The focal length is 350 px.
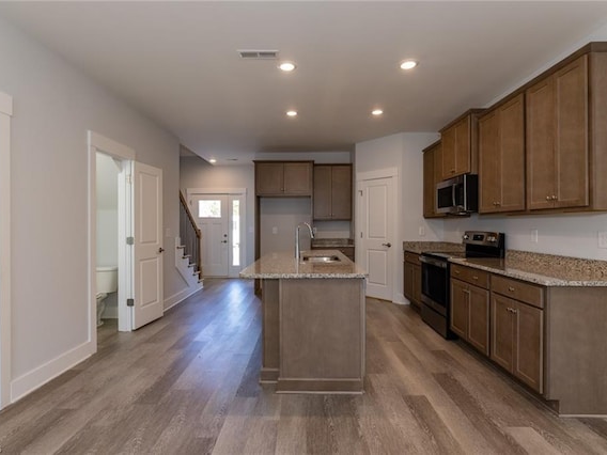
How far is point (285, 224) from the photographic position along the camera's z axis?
705cm

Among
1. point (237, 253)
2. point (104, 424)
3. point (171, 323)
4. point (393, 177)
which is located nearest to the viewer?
point (104, 424)

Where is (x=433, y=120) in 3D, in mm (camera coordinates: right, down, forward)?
(1747, -1447, 4696)

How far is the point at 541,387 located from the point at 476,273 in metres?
1.05

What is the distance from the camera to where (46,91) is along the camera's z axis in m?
2.75

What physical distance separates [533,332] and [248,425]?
1969mm

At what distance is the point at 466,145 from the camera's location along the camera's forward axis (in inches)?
148

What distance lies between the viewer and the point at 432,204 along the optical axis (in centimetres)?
496

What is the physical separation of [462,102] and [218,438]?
407cm

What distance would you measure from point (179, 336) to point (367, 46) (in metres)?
3.44

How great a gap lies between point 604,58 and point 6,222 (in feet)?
13.4

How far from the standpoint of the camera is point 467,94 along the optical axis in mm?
3790

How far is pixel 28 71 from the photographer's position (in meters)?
2.56

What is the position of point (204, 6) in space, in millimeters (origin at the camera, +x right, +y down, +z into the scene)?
(-635, -1416, 2215)

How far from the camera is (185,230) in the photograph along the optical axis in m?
6.84

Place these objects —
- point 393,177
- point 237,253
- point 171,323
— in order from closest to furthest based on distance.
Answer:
1. point 171,323
2. point 393,177
3. point 237,253

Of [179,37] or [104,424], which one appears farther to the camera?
[179,37]

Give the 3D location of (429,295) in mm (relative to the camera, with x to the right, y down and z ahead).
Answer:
(1521, 822, 4228)

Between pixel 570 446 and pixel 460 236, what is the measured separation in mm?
3134

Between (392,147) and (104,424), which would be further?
(392,147)

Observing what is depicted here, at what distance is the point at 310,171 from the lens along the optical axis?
6221 millimetres

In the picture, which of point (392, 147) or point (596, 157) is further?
point (392, 147)

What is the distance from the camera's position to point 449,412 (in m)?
2.29
